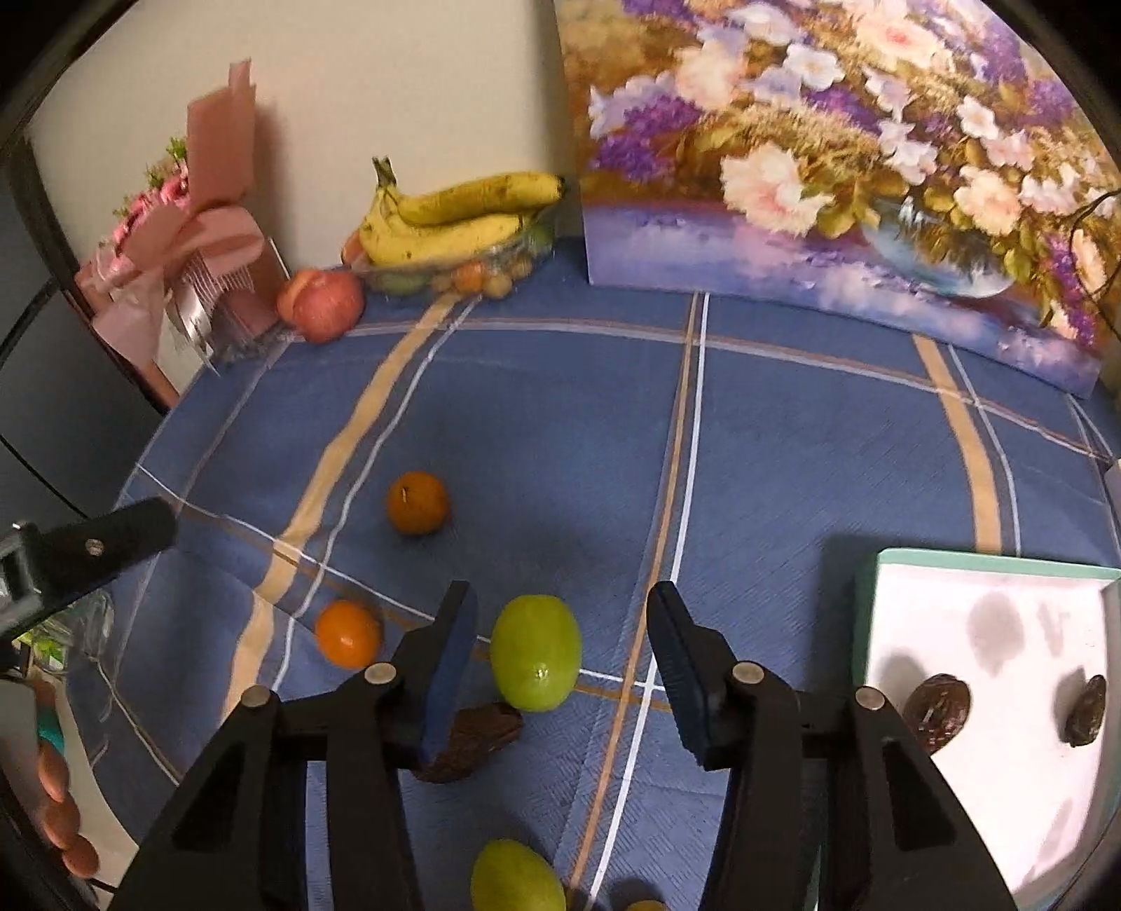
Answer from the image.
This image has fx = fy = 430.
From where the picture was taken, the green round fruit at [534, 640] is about 0.162 metres away.
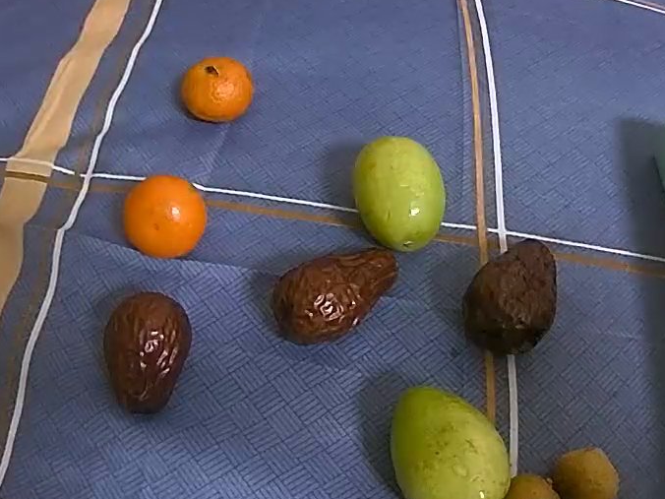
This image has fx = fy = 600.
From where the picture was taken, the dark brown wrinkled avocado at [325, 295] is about 0.218 metres away.
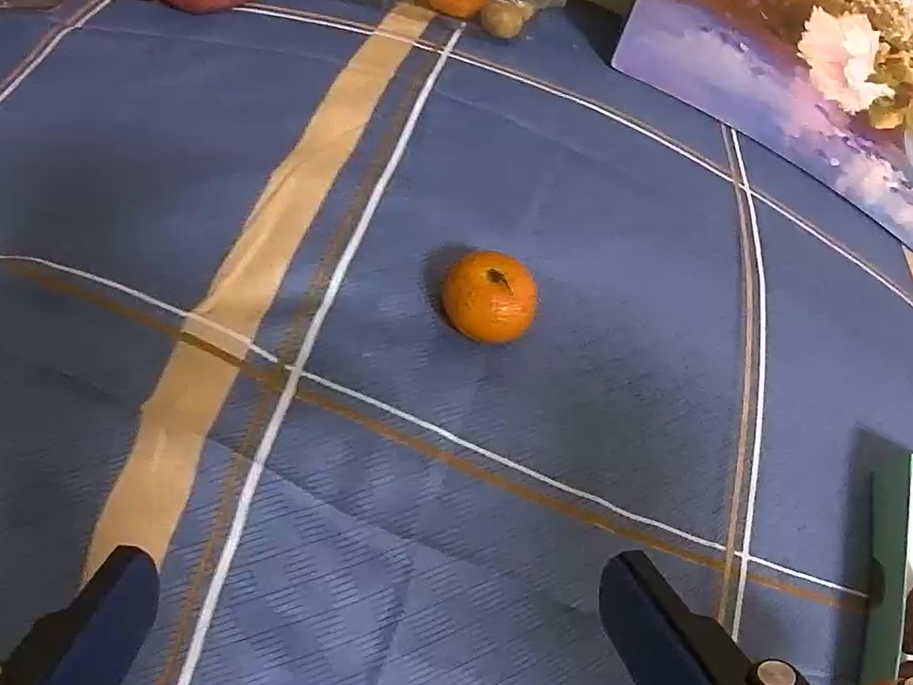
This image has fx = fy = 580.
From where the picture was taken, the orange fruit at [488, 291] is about 0.205 metres away.
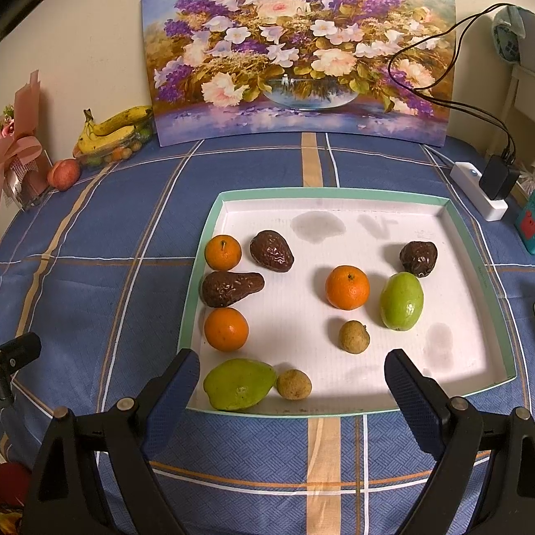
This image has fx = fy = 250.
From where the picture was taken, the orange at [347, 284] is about 0.201 metres away.
